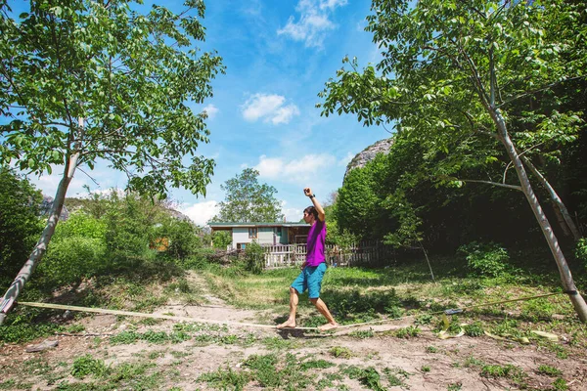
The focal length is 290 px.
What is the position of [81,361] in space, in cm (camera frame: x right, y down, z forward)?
(-251, 197, 339)

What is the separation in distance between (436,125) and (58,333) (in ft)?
23.3

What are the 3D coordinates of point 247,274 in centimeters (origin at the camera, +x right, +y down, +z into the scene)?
(-230, 390, 1415)

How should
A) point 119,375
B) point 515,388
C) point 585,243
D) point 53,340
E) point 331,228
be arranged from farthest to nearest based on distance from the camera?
point 331,228 → point 585,243 → point 53,340 → point 119,375 → point 515,388

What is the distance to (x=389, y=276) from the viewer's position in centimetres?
1162

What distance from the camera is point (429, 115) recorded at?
15.3 feet

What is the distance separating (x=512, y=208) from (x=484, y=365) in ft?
36.9

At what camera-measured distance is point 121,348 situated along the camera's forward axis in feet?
13.7

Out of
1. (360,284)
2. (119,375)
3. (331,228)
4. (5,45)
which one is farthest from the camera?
(331,228)

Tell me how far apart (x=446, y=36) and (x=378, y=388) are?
15.7 ft

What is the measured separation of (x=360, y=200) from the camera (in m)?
20.2

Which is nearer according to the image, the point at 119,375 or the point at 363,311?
the point at 119,375

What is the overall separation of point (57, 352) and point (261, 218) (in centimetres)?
4358

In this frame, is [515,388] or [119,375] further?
[119,375]

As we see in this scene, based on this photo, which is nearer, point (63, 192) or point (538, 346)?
point (538, 346)

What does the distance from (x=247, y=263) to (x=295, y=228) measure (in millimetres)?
17463

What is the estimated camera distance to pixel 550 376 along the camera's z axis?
8.76ft

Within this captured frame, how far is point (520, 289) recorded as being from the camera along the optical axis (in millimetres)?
6430

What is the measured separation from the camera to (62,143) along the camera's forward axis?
3.65 m

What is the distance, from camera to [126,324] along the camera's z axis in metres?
5.25

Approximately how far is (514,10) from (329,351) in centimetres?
512

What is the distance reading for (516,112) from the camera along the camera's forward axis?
9.33 metres

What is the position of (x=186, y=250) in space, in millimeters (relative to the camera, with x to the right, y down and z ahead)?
(-5062, 2612, 13516)
